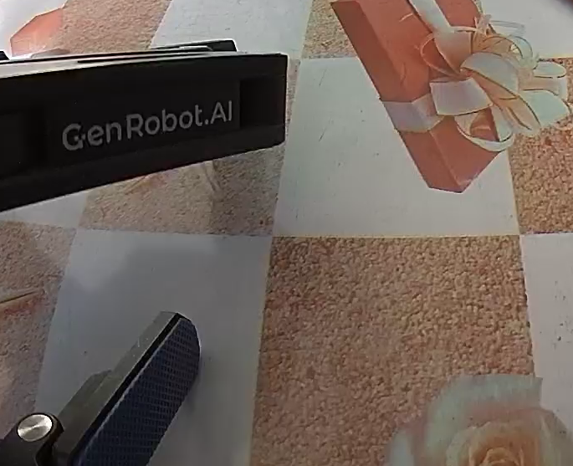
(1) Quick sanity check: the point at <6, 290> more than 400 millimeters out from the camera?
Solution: nope
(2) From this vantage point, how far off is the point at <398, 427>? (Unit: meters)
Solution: That's 0.105 meters.
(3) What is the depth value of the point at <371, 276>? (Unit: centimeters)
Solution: Maybe 12.4 centimeters.
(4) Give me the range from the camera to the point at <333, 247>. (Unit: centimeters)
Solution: Looks like 13.0 centimeters.
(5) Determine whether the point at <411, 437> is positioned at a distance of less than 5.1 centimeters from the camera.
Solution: nope
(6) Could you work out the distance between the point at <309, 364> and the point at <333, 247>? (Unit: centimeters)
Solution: Around 3.1 centimeters, point to point.
